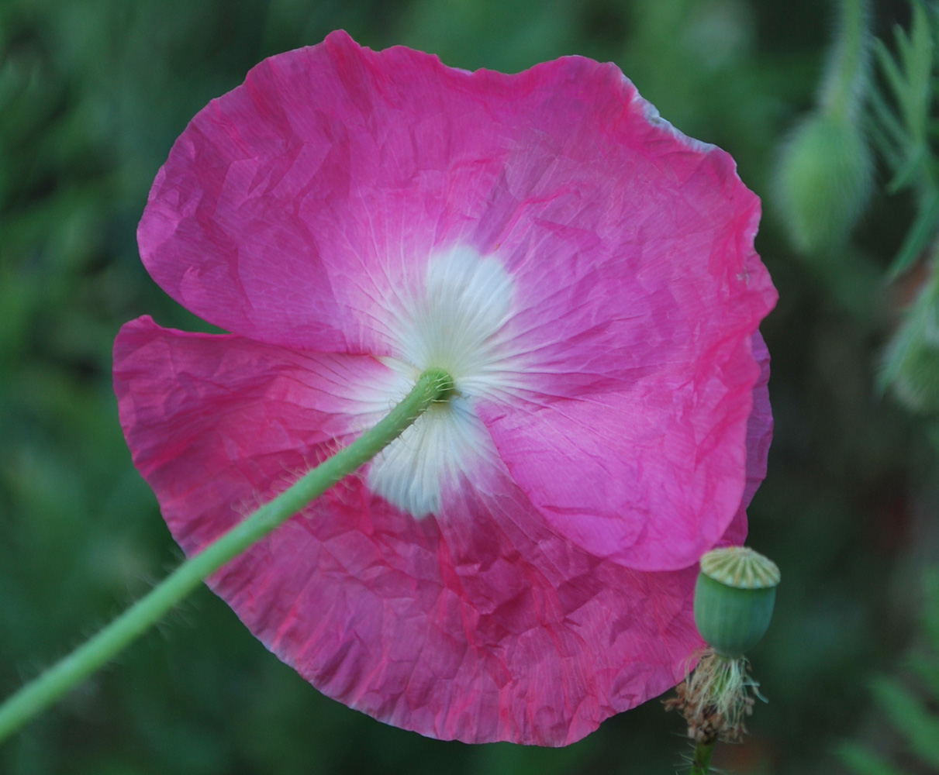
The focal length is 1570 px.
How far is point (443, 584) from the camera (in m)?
0.18
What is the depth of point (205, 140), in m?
0.17
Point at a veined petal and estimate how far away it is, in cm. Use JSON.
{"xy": [383, 566], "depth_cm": 17.7}
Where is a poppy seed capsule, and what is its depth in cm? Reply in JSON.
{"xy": [734, 599], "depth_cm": 13.6}
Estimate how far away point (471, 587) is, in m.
0.17
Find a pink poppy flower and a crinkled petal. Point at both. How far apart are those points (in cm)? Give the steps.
Pink poppy flower: pixel (532, 347), depth ≈ 16.6 cm
Crinkled petal: pixel (524, 201), depth ≈ 16.4 cm
Offset in the image plane ≈ 1.5 cm
Depth offset = 16.6 - 16.4 = 0.2 cm
Straight-line distance = √(offset in the image plane² + depth offset²) = √(1.5² + 0.2²) = 1.5 cm
